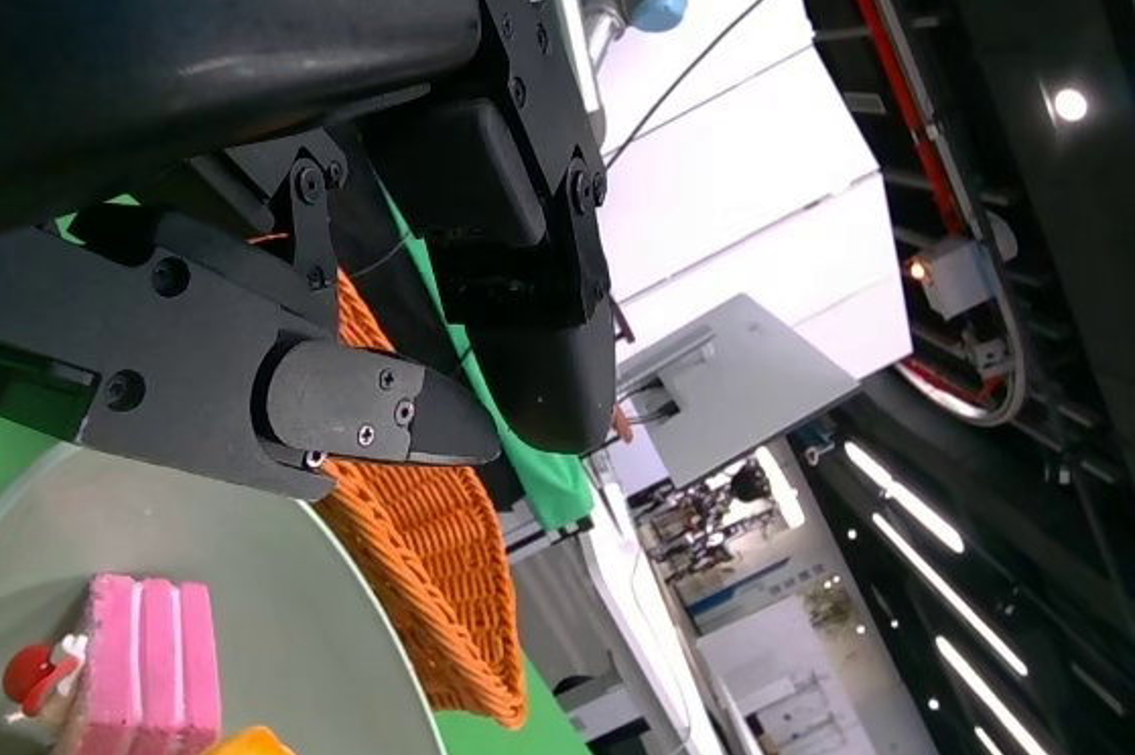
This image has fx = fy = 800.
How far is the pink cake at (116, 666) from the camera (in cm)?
19.4
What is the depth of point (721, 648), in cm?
550.4
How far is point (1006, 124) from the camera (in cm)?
388.4
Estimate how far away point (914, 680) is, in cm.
554.2
